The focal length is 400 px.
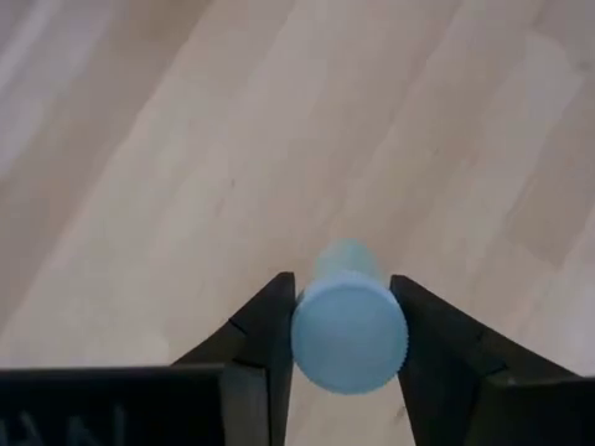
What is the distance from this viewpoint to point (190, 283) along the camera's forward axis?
0.822ft

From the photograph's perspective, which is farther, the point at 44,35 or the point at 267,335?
the point at 44,35

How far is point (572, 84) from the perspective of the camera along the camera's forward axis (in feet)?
0.832

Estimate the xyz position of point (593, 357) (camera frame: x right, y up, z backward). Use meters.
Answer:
(0.188, -0.086, -0.245)

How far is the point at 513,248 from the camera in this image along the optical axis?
0.817 ft

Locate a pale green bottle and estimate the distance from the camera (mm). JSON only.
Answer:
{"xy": [347, 325], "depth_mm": 86}

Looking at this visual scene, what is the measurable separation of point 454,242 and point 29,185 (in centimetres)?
26.9

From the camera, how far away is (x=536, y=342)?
0.808ft

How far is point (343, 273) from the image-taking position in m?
0.087

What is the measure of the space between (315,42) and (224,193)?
0.370 ft

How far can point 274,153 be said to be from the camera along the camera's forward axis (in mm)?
254

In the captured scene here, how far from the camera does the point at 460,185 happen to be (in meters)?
0.251

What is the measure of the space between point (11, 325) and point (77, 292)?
4.5cm

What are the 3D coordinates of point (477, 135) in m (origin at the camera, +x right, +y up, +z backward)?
(0.116, 0.056, -0.253)

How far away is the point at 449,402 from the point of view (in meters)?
0.065
